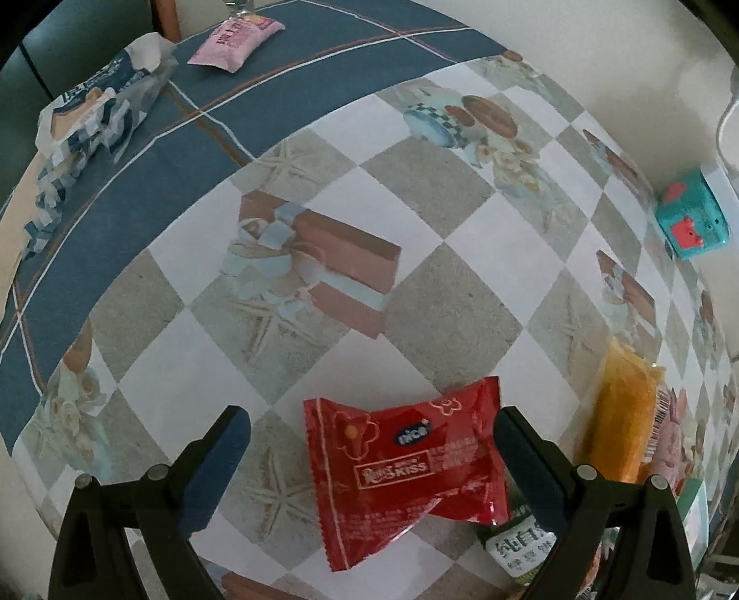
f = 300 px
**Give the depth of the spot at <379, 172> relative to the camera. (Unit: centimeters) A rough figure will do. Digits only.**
17

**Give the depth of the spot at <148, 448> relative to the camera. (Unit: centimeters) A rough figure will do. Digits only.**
11

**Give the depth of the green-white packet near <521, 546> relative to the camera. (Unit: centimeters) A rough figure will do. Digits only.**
10

